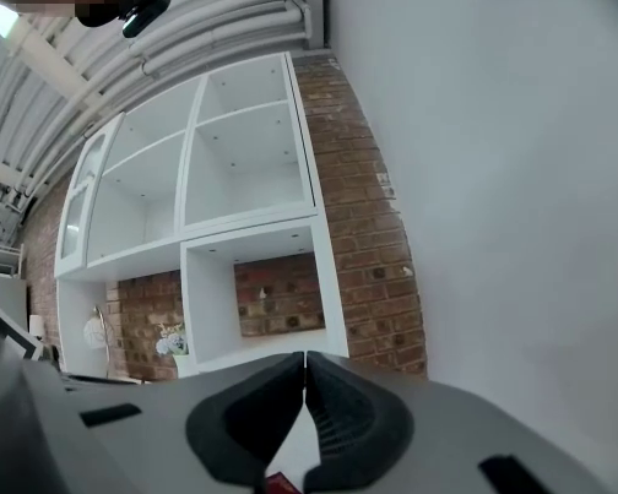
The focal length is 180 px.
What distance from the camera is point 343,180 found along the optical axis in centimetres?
69.0

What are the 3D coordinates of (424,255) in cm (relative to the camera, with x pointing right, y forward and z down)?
(36.3, 52.9, 2.3)

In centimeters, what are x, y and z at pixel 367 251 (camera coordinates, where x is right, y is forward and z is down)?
(20.1, 62.4, 1.6)

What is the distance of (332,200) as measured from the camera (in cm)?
67.4

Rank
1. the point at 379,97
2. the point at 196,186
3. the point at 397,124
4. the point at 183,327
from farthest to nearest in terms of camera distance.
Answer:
the point at 379,97
the point at 397,124
the point at 183,327
the point at 196,186

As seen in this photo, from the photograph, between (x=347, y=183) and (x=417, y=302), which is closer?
(x=417, y=302)

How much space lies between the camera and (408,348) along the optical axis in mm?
539

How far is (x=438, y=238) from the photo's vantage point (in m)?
0.459

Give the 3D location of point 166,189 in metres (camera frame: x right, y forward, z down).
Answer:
(-0.557, 0.610, -0.235)

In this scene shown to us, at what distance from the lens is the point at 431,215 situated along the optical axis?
0.478m

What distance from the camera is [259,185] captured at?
62.9cm

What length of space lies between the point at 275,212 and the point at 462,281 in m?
0.462

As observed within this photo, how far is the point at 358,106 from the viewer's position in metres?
0.785

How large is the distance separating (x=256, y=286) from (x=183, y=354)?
0.312 meters

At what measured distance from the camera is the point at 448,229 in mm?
415

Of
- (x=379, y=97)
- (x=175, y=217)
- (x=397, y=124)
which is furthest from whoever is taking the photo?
(x=379, y=97)

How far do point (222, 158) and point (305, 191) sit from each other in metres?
0.392

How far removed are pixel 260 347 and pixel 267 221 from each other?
0.290 meters

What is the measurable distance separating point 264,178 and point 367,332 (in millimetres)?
639

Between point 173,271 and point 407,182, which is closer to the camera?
point 407,182

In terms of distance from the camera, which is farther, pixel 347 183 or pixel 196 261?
pixel 347 183

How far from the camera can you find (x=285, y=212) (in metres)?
0.337

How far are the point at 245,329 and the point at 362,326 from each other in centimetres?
39.6
